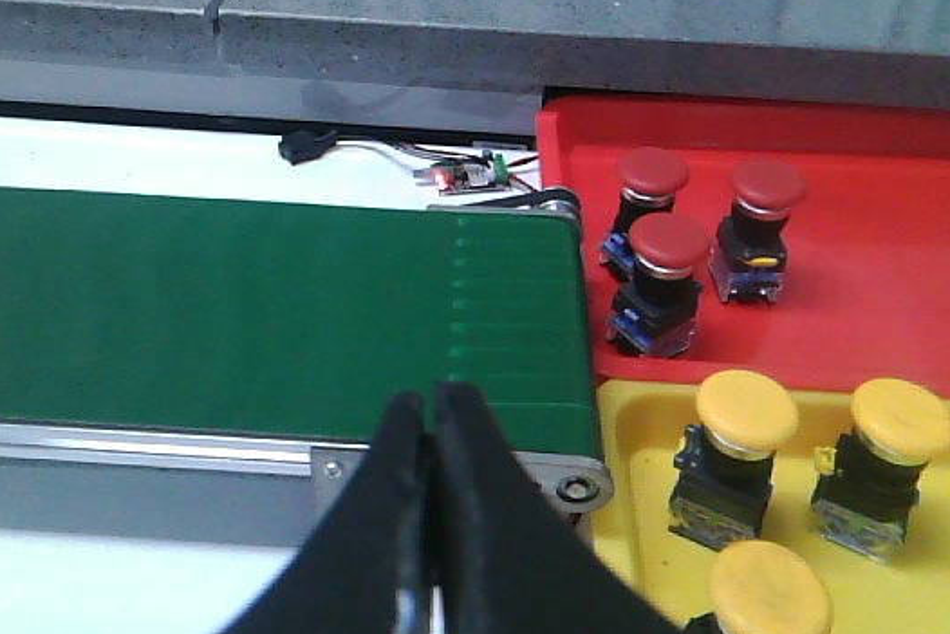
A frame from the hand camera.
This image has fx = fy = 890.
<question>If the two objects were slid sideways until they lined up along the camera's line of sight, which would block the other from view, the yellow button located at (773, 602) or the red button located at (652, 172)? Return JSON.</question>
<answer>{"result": "the yellow button"}</answer>
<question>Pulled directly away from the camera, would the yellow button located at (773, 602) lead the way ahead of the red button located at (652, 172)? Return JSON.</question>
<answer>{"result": "no"}</answer>
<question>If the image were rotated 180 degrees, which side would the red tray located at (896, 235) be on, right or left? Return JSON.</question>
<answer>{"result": "left"}</answer>
